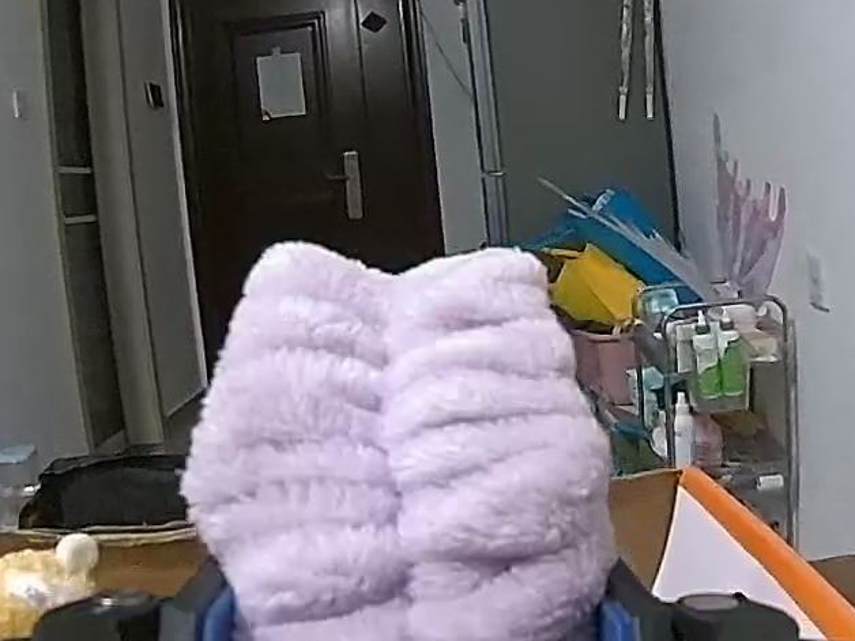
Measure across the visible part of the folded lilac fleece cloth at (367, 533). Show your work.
Actual size ≈ 5.0 cm
Endpoints: (203, 542), (611, 522)
Apparent size = √((611 − 203)² + (542 − 522)²) = 408 px
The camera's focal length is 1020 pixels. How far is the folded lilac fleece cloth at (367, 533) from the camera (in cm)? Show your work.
Distance = focal length × actual size ÷ apparent size = 1020 × 5.0 ÷ 408 = 12.5 cm
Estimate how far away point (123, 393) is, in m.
3.918
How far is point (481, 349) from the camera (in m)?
0.131
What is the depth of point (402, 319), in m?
0.138
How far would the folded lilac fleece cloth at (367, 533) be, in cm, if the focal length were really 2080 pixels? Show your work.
Distance = focal length × actual size ÷ apparent size = 2080 × 5.0 ÷ 408 = 25.5 cm
